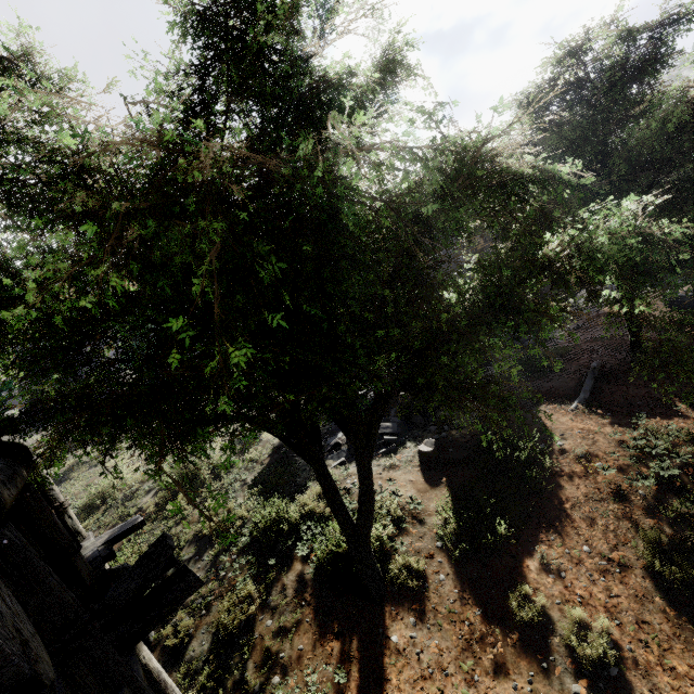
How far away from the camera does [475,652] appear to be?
531 cm

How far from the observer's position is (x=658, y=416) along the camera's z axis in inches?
326

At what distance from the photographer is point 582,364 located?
11023 mm

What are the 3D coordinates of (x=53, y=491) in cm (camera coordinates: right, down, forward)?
(-530, 262, 627)

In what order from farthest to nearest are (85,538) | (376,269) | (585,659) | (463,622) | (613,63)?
(613,63), (85,538), (463,622), (585,659), (376,269)

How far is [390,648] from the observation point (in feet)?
18.4

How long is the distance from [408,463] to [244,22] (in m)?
9.32

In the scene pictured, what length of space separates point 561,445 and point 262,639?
7462 mm

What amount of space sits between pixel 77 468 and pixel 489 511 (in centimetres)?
1811

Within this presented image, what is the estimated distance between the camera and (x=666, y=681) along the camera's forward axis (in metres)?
4.54

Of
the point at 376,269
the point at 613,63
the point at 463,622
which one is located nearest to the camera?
the point at 376,269

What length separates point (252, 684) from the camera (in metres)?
5.65

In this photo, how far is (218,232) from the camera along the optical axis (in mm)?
1715

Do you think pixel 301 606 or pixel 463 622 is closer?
pixel 463 622

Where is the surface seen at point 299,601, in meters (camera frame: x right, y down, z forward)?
(-0.90, 4.85, 6.62)

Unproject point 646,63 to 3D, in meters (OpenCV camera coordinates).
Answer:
(5.52, -5.22, 6.39)

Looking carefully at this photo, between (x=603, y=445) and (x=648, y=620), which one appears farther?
(x=603, y=445)

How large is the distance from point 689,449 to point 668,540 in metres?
2.22

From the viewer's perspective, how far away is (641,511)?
6.41m

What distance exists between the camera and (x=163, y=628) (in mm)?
6980

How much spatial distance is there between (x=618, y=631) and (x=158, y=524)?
1032cm

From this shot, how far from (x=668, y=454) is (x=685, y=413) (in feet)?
5.97

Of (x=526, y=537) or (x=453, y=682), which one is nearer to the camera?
(x=453, y=682)
